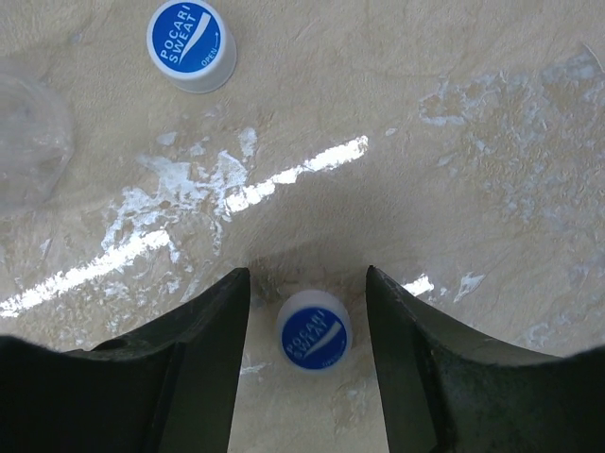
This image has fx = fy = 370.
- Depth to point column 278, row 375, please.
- 15.8 cm.
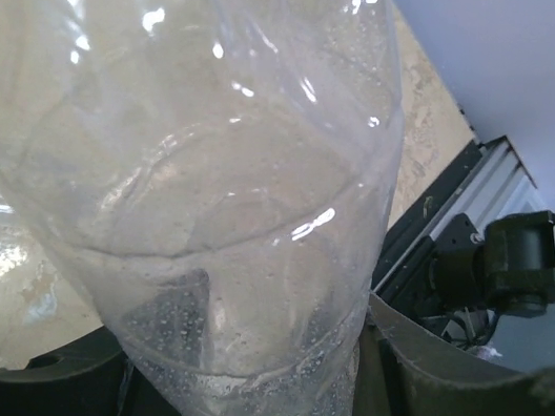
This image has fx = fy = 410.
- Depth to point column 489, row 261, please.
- 36.4 cm.
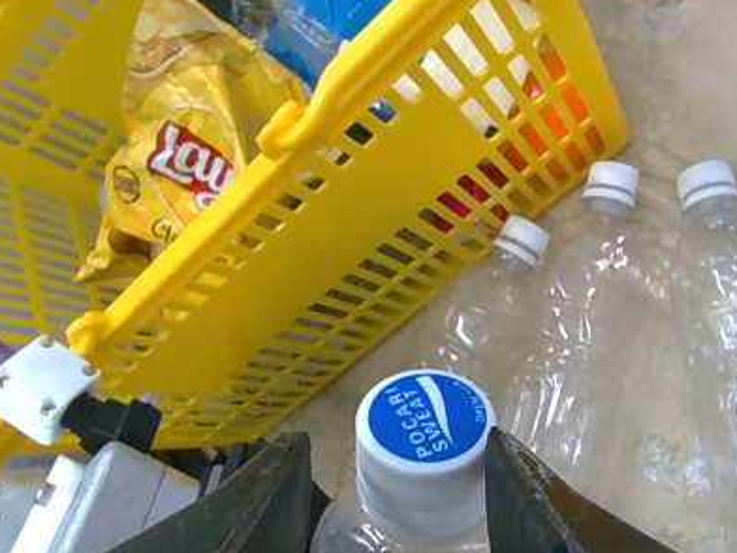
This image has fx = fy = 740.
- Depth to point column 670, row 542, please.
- 40.0 cm.
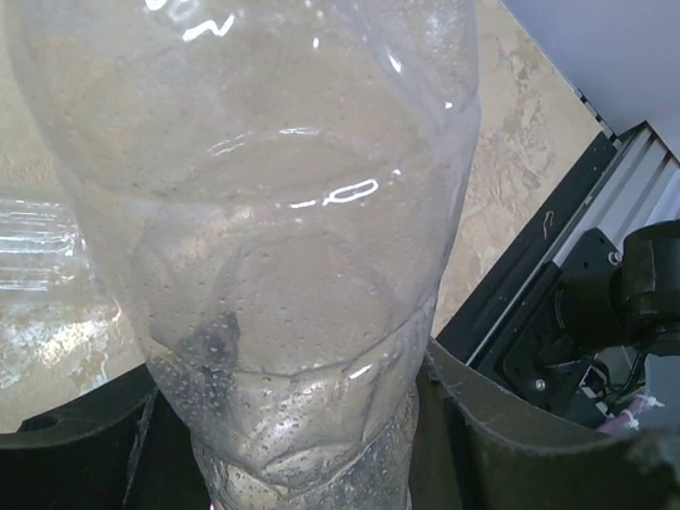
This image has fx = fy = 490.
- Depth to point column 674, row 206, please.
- 55.8 cm.
